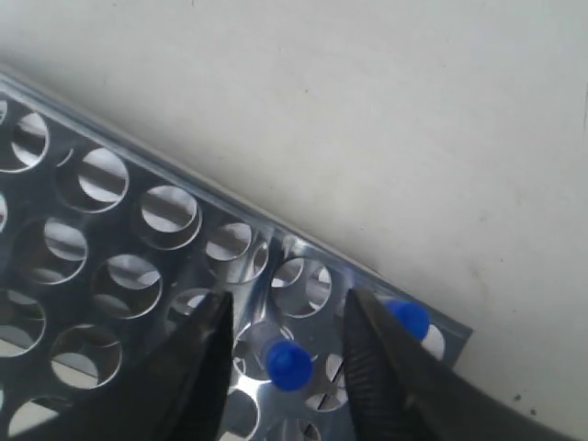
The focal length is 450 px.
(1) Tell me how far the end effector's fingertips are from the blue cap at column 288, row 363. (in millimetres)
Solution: It measures 13 millimetres.
